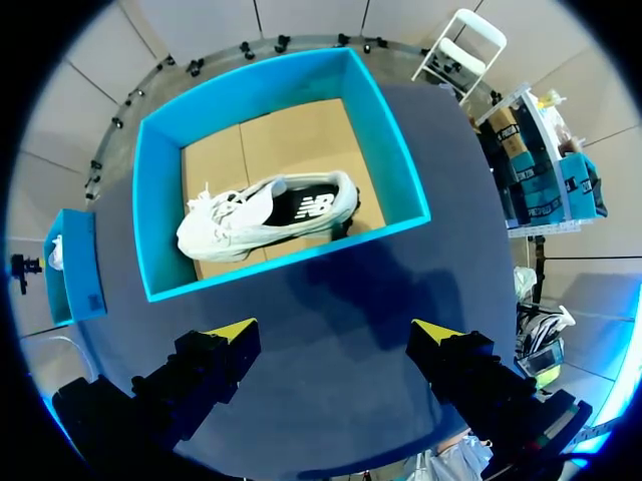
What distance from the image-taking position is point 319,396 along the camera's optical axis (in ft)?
1.116

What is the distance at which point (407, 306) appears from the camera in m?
0.359

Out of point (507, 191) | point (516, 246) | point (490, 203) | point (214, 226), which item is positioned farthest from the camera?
point (516, 246)

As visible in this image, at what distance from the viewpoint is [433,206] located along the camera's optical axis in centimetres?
36.8

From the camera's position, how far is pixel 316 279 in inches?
13.66

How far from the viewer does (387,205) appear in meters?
0.324

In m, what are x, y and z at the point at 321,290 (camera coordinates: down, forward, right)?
(0.073, 0.347, -0.024)

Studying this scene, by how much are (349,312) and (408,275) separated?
12.4 cm

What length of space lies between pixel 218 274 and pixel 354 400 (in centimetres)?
36.1

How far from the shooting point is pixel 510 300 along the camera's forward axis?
38.4 cm

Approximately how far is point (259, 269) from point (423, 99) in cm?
49.7

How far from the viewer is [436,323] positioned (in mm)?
363

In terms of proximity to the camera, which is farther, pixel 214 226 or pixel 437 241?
pixel 437 241

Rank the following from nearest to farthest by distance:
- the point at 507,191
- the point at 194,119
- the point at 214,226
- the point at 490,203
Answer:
the point at 214,226, the point at 194,119, the point at 490,203, the point at 507,191

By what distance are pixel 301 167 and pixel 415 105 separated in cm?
30.2

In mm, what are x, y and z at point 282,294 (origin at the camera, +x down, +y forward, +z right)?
(80, 341, -89)

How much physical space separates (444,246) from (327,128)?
1.031 ft

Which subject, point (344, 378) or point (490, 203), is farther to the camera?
point (490, 203)

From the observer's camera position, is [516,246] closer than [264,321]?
No

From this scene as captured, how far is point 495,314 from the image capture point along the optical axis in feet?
1.239

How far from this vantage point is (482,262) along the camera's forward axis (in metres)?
0.376

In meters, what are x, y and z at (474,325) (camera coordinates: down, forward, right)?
(0.175, 0.371, 0.309)

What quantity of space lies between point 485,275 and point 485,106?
2.000 m
